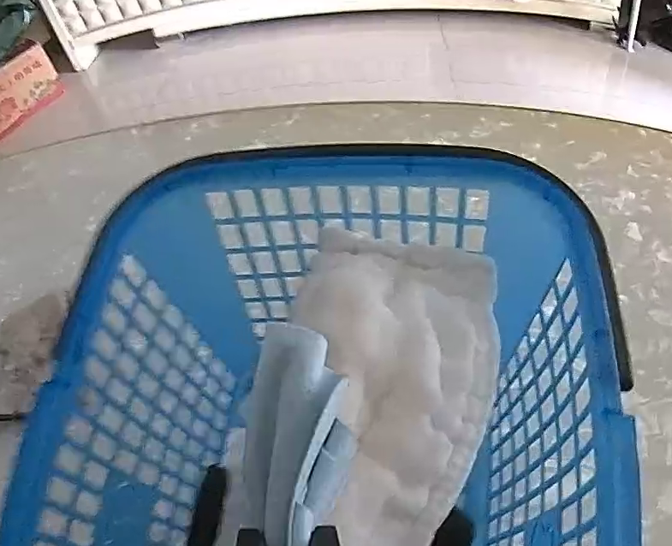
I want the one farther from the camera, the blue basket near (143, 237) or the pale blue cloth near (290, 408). The blue basket.
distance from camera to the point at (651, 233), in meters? 0.34 meters.
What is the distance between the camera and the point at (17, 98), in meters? 1.35 meters.
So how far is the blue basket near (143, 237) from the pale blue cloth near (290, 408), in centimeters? 10 centimeters.
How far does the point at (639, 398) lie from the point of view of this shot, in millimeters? 266 millimeters.
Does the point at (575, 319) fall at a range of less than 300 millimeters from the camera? Yes.
